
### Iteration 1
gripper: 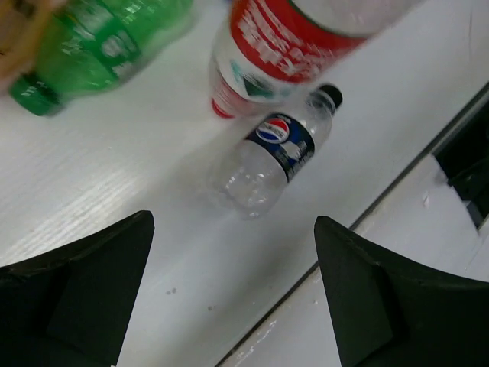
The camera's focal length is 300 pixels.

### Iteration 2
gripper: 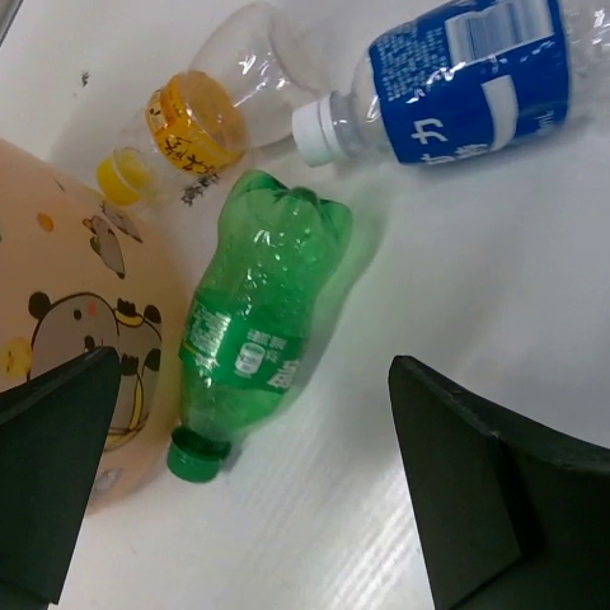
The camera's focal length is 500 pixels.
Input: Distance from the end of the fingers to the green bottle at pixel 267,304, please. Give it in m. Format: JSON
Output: {"estimate_m": 0.076}
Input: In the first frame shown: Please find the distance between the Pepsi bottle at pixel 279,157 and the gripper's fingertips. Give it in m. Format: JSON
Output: {"estimate_m": 0.104}
